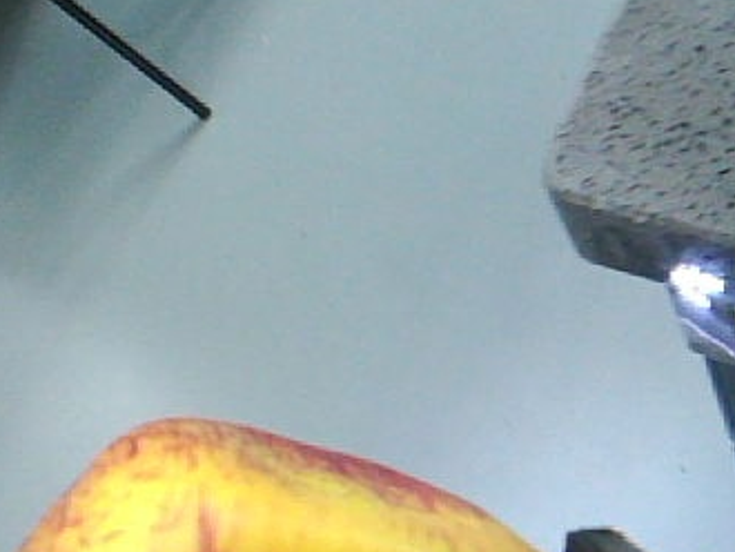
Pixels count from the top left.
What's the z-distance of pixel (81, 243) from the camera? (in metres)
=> 1.50 m.
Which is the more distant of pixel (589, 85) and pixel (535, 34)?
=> Pixel (535, 34).
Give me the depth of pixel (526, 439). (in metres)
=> 1.15 m.
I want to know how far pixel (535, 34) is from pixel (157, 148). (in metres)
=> 0.53 m.
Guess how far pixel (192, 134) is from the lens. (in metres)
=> 1.50 m.
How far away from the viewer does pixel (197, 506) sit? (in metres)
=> 0.09 m.
